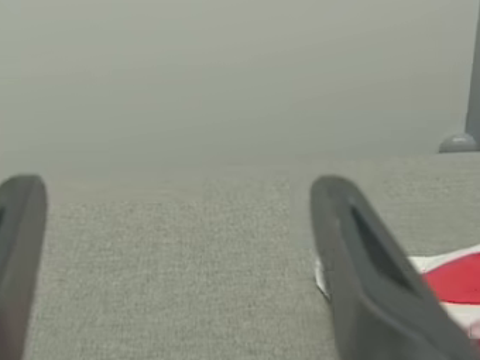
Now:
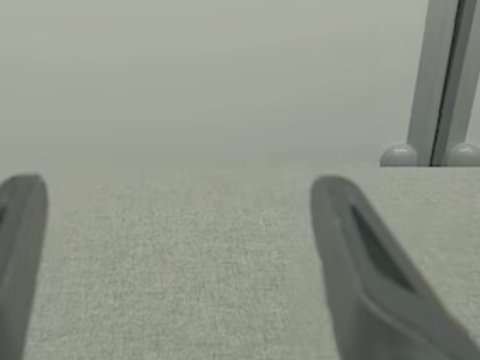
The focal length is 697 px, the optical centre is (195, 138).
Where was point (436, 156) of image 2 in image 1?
out of view
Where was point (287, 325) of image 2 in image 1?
hidden
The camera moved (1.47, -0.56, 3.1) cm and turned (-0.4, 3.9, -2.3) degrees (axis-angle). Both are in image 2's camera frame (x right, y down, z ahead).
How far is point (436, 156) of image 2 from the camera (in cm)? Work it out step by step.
In image 1: out of view, so can't triangulate
Estimated depth ≈ 75.9 cm
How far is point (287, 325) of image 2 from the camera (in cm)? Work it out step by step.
In image 1: hidden, so can't triangulate
Estimated depth ≈ 28.9 cm
